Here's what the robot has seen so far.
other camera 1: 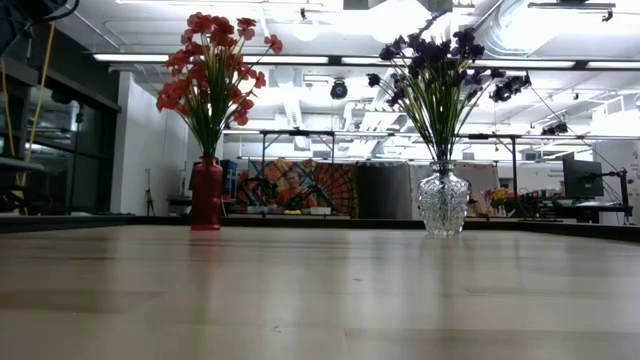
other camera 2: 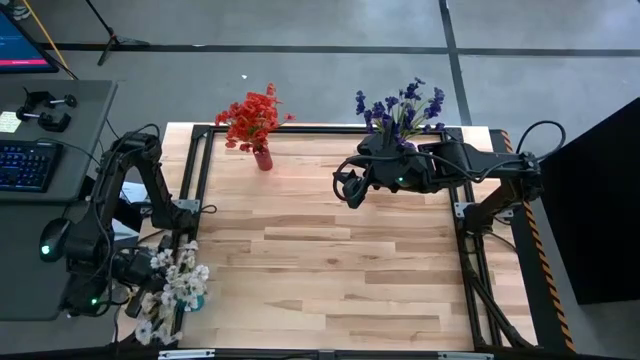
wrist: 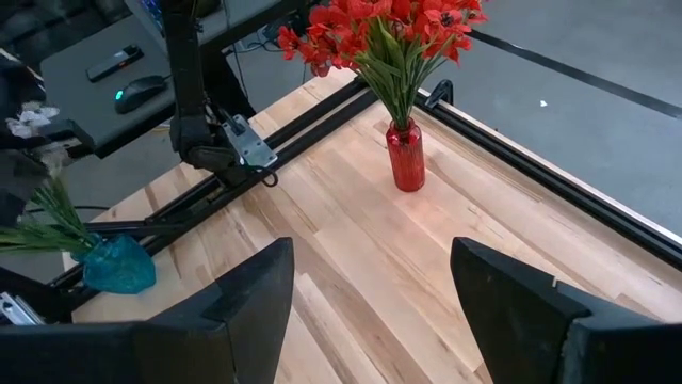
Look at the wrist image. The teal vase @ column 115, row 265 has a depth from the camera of 20.5 in.
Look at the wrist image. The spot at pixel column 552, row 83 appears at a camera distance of 72.2 in.
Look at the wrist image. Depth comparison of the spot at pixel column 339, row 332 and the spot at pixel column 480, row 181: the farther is the spot at pixel column 480, row 181.
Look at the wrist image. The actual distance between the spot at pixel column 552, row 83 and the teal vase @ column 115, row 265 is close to 81.7 in.
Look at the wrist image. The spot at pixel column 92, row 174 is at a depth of 85.2 in.
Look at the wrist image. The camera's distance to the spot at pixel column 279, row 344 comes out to 3.4 in.
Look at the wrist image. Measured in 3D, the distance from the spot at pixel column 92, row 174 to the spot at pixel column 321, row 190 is 86.8 in.
